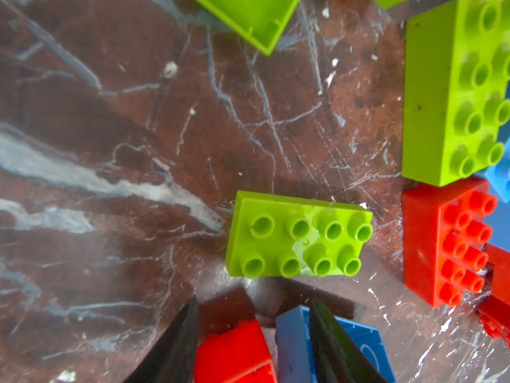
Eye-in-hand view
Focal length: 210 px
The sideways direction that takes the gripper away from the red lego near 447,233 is left.
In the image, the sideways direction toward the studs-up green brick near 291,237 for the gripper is right.
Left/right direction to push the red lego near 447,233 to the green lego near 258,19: left.
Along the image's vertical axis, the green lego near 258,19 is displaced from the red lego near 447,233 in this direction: up.
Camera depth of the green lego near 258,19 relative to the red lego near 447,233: closer.
